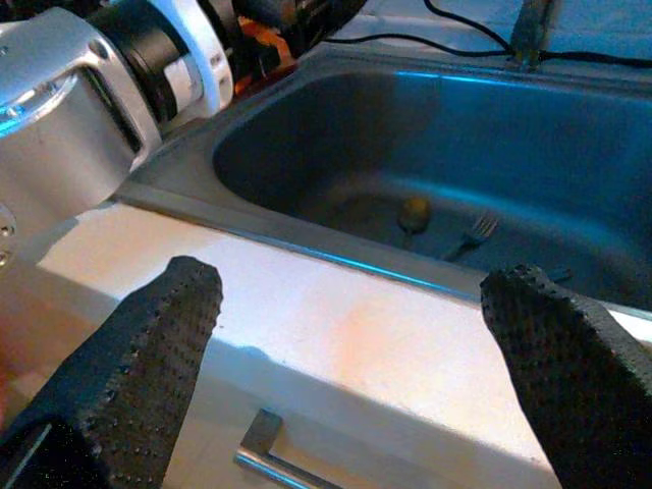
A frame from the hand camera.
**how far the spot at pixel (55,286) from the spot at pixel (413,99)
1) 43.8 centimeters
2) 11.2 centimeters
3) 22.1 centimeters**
1)

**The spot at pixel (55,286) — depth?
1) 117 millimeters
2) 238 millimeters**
2)

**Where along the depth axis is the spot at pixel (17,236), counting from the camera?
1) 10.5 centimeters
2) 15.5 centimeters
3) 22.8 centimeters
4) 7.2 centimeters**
2)

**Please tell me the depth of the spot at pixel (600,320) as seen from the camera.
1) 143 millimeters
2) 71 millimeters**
2)

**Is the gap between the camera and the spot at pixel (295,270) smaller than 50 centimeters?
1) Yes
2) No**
1)

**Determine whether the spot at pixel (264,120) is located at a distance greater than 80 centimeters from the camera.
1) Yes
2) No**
2)

